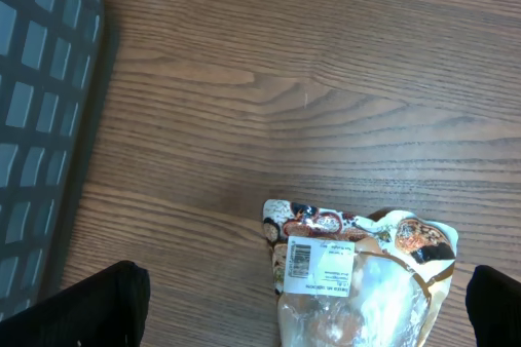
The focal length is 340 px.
Report the distance the white label lies ahead of the fingertips along the gripper's heading.
11.7 cm.
Determine the left-right offset of the packet from the fingertips.
Approximately 4.3 cm to the right.
If we only count the gripper's forward direction, how far is the packet from the fingertips?
It's 11.6 cm.
